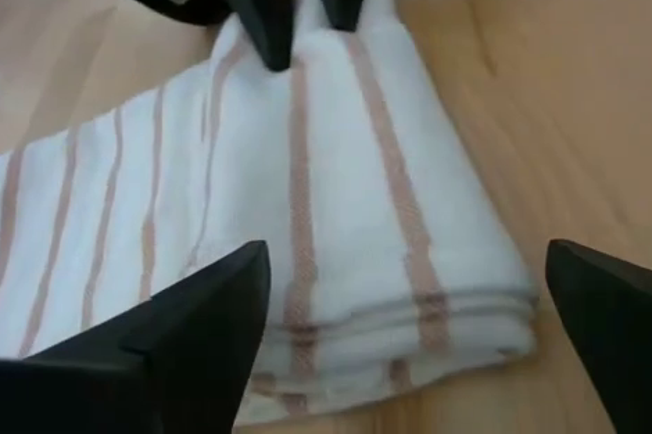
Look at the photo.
How big is the gap between the gripper tips and the towel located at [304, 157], in centimetres?
Answer: Approx. 7 cm.
